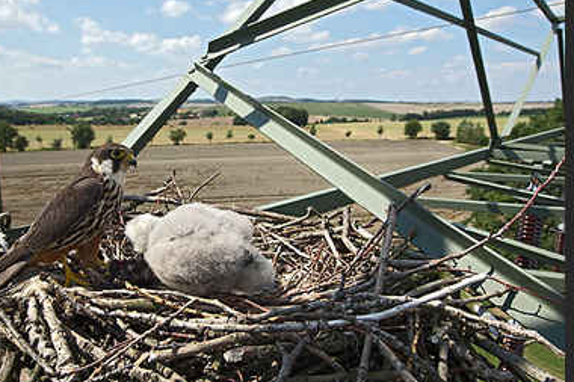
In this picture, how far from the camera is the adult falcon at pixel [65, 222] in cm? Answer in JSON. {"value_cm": 60}
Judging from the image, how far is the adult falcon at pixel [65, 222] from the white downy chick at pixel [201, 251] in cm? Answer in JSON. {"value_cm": 16}
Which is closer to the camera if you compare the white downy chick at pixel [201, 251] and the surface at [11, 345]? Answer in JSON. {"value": "surface at [11, 345]"}
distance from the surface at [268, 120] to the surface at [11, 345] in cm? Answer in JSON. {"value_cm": 48}
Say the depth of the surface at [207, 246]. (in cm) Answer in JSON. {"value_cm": 61}
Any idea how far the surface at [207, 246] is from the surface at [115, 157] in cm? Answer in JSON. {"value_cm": 18}
